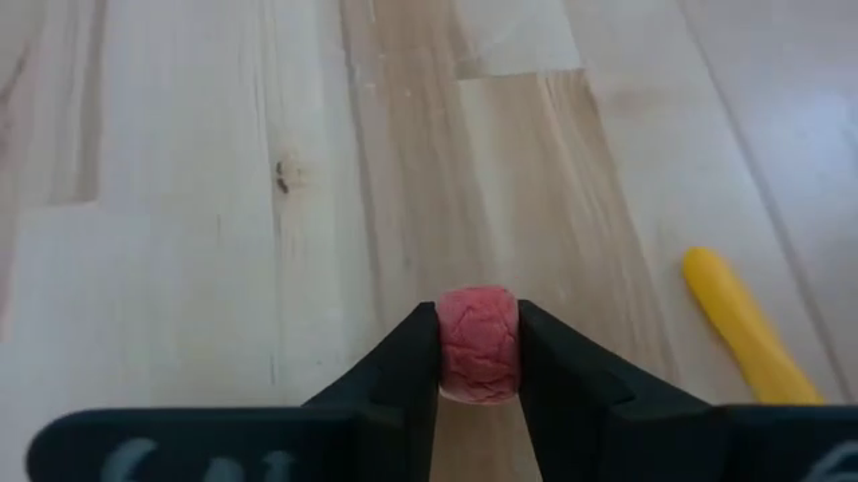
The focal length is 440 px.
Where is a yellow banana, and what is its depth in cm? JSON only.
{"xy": [747, 328], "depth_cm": 11.4}
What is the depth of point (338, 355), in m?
0.115
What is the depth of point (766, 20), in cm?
15.8
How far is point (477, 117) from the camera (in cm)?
14.0
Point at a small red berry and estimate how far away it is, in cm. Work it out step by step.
Location: (477, 343)
Opposite edges: (476, 286), (483, 403)
Apparent size = sqrt((483 - 476)^2 + (403 - 286)^2) = 117 px
Real size: about 2.6 cm
Depth = focal length * real size / apparent size = 440 * 2.6 / 117 = 9.8 cm
